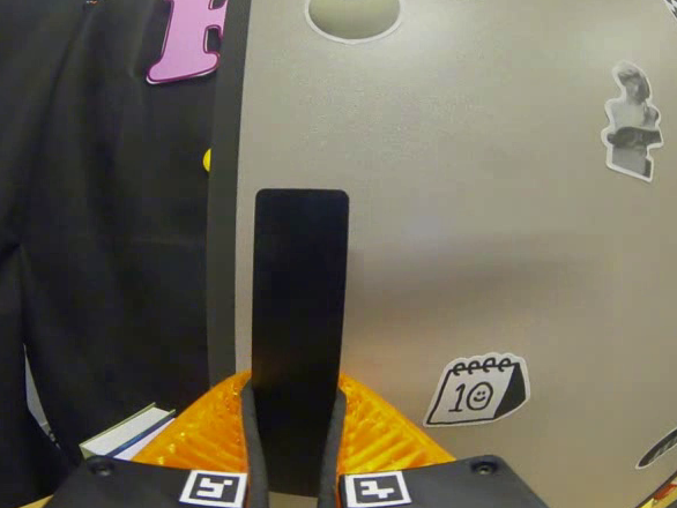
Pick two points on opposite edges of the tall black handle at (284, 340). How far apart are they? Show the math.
Actual size ≈ 3.0 cm
Edges: (251, 339), (341, 343)
Size in the image = √((341 - 251)² + (343 - 339)²) = 90 px
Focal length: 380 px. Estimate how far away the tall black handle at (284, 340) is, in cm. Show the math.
Distance from the camera = focal length · actual size / size in the image = 380 · 3.0 / 90 = 12.7 cm
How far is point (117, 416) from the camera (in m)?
0.671
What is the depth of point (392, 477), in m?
0.065
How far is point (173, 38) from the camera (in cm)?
66.3
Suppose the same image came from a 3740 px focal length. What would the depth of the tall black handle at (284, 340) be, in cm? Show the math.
Distance from the camera = focal length · actual size / size in the image = 3740 · 3.0 / 90 = 124.7 cm
